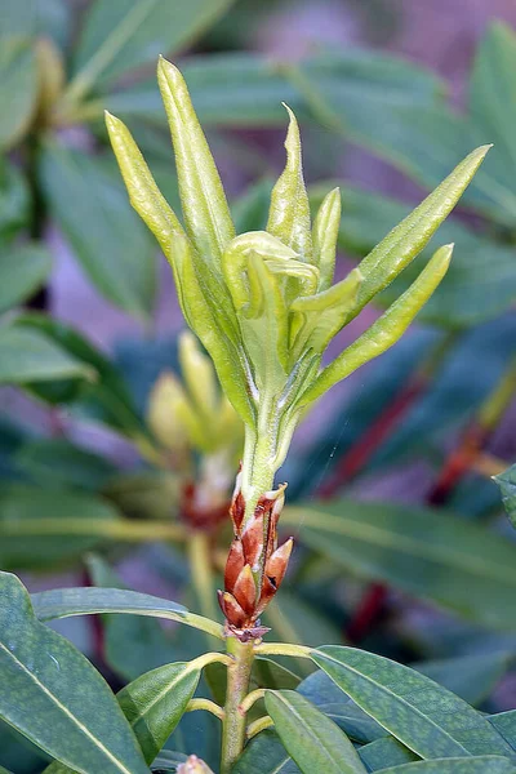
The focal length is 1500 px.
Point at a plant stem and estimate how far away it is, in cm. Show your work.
Pixel: (235, 702)
Endpoints: (228, 773), (241, 643)
Apparent size = √((241 − 228)² + (773 − 643)²) = 131 px
True size ≈ 2.9 cm
Distance = focal length × true size ÷ apparent size = 1500 × 2.9 ÷ 131 = 33.2 cm
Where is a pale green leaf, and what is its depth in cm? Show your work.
Pixel: (196, 170)
Endpoints: (163, 59), (217, 263)
Apparent size = √((217 − 163)² + (263 − 59)²) = 211 px
True size ≈ 4.7 cm
Distance = focal length × true size ÷ apparent size = 1500 × 4.7 ÷ 211 = 33.4 cm
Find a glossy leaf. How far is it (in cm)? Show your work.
Pixel: (115, 605)
Endpoints: (32, 597), (219, 625)
Apparent size = √((219 − 32)² + (625 − 597)²) = 189 px
True size ≈ 4.3 cm
Distance = focal length × true size ÷ apparent size = 1500 × 4.3 ÷ 189 = 34.1 cm
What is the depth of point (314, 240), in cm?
34.7
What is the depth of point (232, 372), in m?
0.331
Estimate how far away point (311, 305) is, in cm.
31.5
